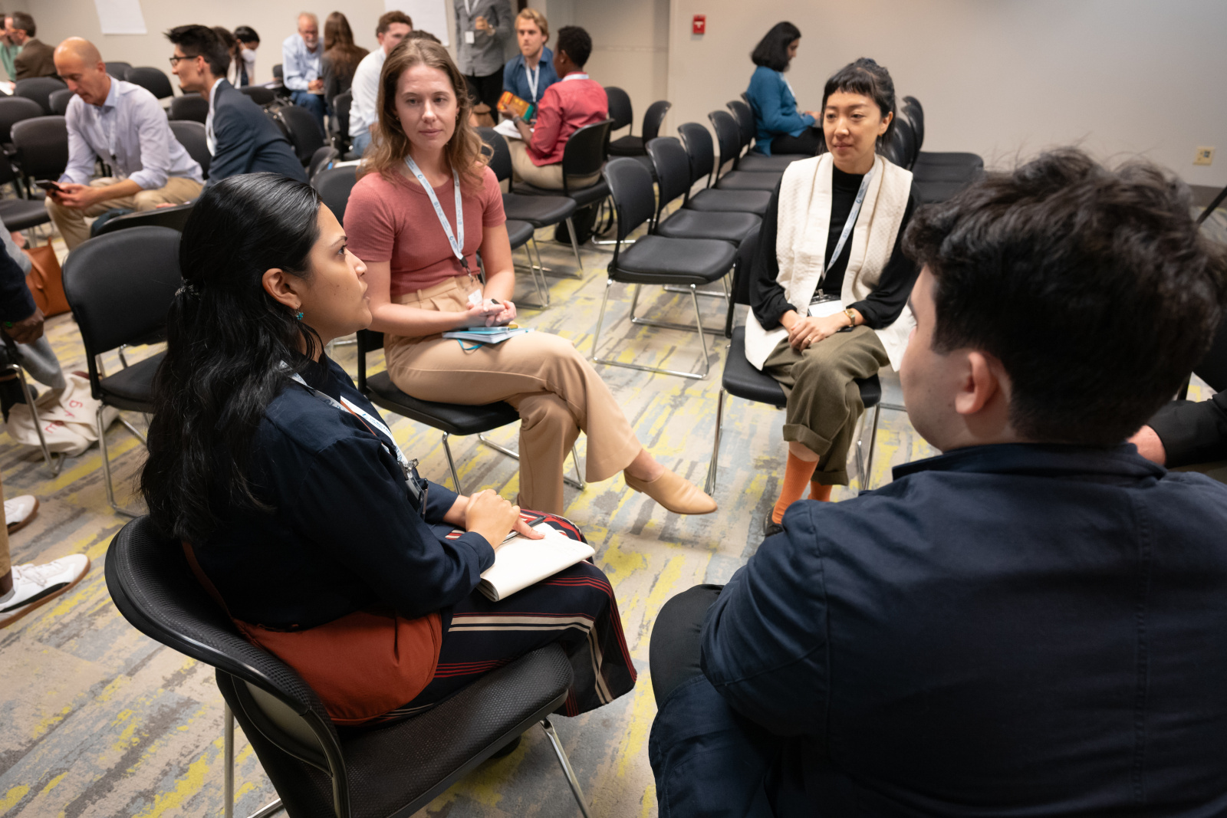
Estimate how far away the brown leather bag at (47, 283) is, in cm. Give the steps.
Opposite edges: (37, 246), (53, 315)
Actual span ≈ 35.8 cm
Span in pixels = √((53 − 37)² + (315 − 246)²) = 71 px
Focal length ≈ 700 px
Depth = focal length × actual span ÷ span in pixels = 700 × 35.8 ÷ 71 = 353.0 cm
